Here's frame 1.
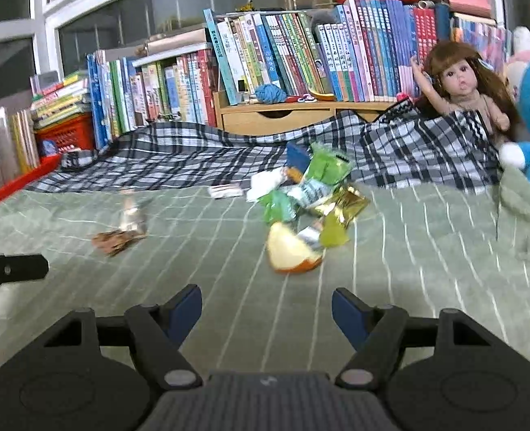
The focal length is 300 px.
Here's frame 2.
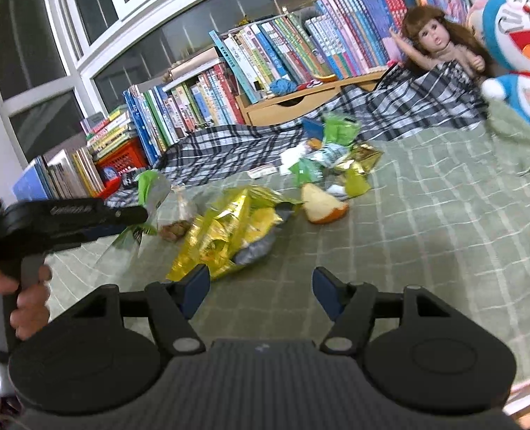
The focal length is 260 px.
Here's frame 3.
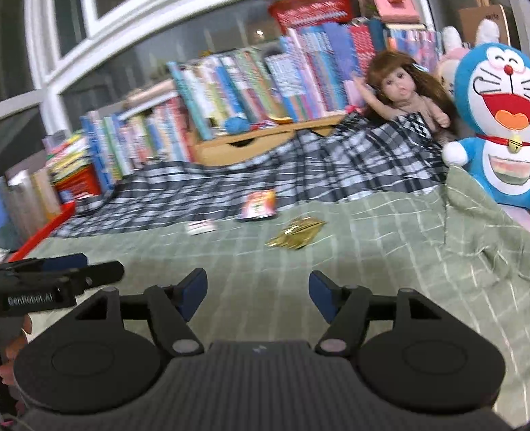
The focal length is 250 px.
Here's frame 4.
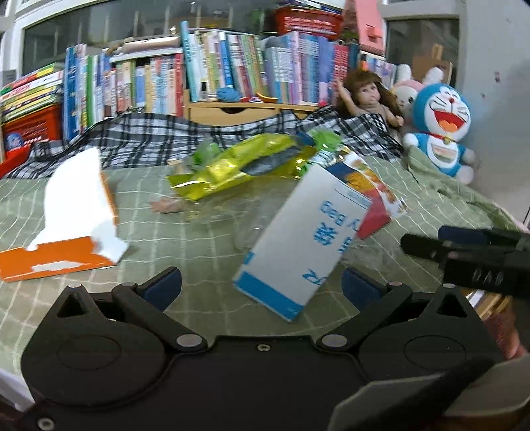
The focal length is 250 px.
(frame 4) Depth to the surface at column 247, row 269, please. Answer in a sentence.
The surface at column 247, row 269 is at a depth of 18.3 centimetres.
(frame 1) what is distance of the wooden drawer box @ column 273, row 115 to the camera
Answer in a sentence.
From the lens, the wooden drawer box @ column 273, row 115 is about 62.7 centimetres away.
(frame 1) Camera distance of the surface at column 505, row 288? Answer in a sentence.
The camera is separated from the surface at column 505, row 288 by 19.9 centimetres.
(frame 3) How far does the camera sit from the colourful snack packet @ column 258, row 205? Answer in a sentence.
The colourful snack packet @ column 258, row 205 has a depth from the camera of 37.0 centimetres.
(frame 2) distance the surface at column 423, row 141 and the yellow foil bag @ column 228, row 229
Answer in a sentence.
As the crow flies, the surface at column 423, row 141 to the yellow foil bag @ column 228, row 229 is 29.0 centimetres.
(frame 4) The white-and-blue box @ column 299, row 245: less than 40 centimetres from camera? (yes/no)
yes
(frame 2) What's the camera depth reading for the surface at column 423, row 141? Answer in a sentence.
The distance between the lens and the surface at column 423, row 141 is 30.9 centimetres.
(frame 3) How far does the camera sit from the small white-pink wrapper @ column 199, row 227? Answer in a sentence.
The distance from the camera to the small white-pink wrapper @ column 199, row 227 is 39.1 centimetres.
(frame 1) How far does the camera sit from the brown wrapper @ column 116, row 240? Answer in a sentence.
The distance between the lens and the brown wrapper @ column 116, row 240 is 32.5 centimetres.
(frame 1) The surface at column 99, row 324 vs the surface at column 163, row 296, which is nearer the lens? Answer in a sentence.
Out of the surface at column 99, row 324 and the surface at column 163, row 296, closest to the camera is the surface at column 99, row 324.
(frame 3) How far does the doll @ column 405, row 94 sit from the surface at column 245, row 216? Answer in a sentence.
The Euclidean distance from the surface at column 245, row 216 to the doll @ column 405, row 94 measures 36.6 centimetres.
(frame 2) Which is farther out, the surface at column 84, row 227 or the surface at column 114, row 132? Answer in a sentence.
Comparing how far the surface at column 84, row 227 and the surface at column 114, row 132 are from the camera, the farther is the surface at column 114, row 132.
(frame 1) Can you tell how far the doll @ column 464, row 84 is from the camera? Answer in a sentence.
The camera's distance to the doll @ column 464, row 84 comes out to 39.8 centimetres.
